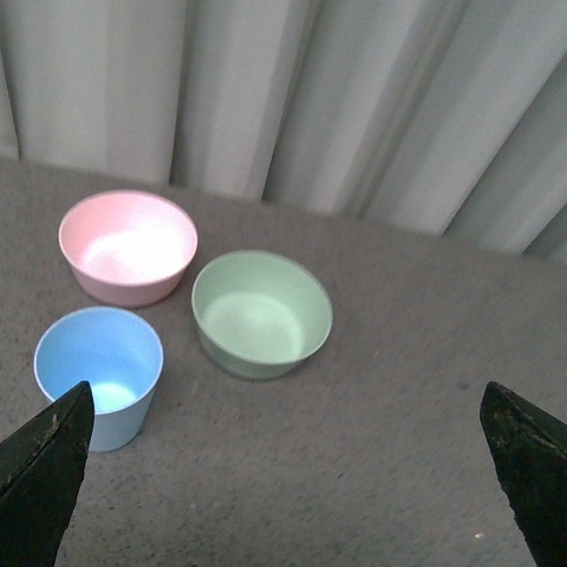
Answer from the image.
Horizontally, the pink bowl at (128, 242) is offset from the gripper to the left.
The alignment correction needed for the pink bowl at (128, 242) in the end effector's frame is 12 cm left and 12 cm down.
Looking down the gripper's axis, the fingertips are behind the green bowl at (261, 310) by 29 cm.
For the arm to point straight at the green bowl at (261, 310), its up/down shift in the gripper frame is 17 cm down.
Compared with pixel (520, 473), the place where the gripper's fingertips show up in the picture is higher.
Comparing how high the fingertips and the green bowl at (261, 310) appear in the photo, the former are lower.
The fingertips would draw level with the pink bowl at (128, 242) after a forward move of 35 cm.
